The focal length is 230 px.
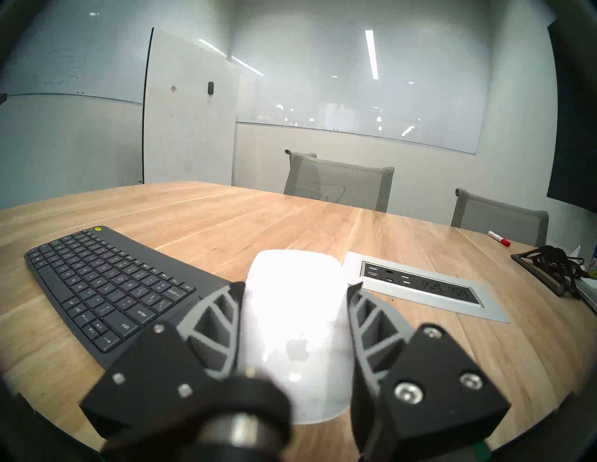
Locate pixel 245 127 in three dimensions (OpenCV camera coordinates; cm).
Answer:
(-64.4, -126.4, 286.8)

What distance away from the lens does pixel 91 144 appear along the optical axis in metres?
1.501

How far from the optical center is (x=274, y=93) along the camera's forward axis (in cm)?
264.4

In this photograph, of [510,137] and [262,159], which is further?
[262,159]

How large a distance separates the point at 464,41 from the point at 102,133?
3526 mm

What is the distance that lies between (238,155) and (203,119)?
81.8 cm

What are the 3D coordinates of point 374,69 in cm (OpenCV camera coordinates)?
(84.2, -165.6, 222.1)

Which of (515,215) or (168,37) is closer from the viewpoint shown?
(515,215)

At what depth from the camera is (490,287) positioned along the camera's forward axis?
13.58 inches

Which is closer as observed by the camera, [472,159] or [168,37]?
[168,37]

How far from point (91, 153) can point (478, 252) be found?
2386mm

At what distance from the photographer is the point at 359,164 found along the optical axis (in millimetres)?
2507

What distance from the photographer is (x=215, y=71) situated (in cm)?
214.5

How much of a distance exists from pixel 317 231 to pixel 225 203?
0.306 m

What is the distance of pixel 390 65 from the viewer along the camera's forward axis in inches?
84.82

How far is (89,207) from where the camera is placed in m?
0.468

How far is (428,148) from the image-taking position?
7.313 feet
